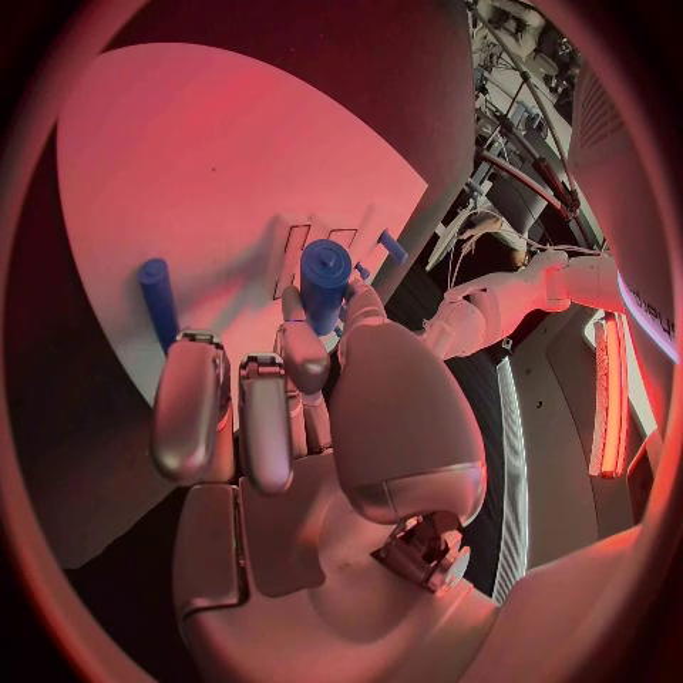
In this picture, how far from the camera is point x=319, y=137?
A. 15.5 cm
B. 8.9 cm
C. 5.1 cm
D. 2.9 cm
B.
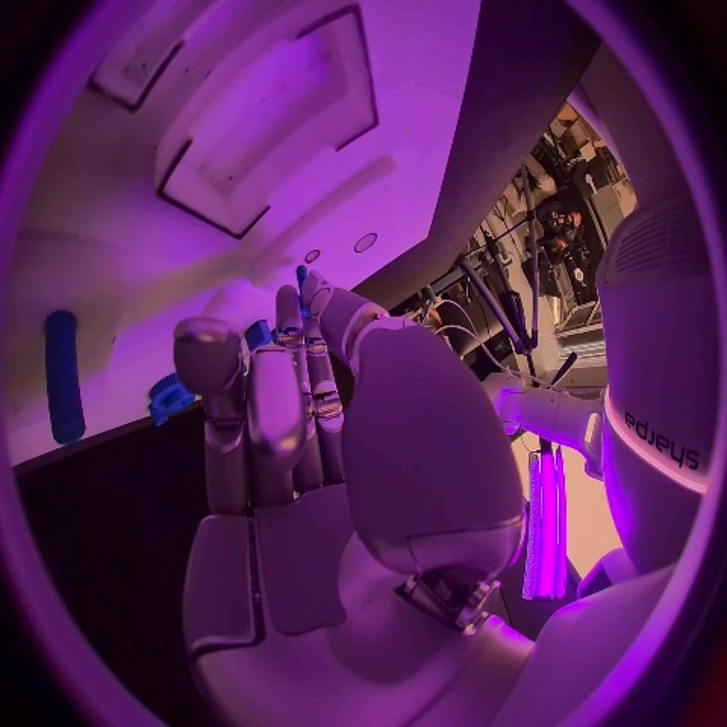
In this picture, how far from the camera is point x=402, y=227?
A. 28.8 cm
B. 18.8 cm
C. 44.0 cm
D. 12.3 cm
B.
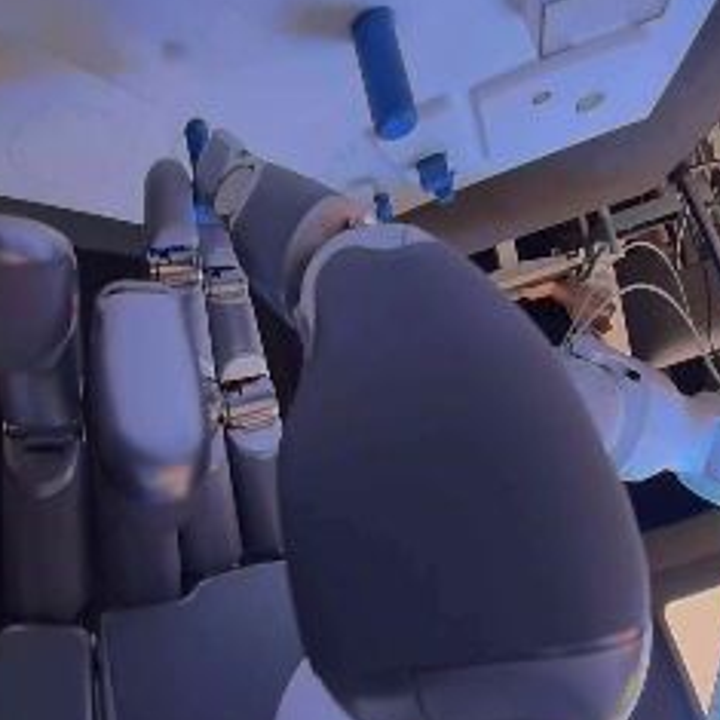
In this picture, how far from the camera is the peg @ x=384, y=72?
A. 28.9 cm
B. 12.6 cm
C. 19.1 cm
B.
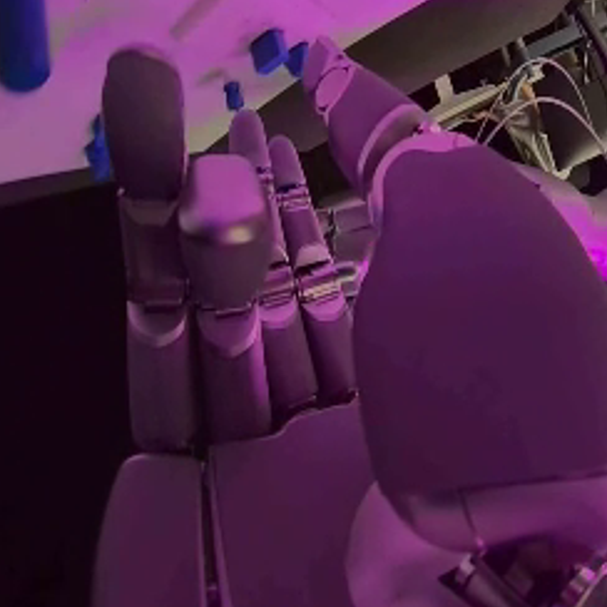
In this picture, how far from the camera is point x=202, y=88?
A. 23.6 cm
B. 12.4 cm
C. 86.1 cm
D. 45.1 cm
A.
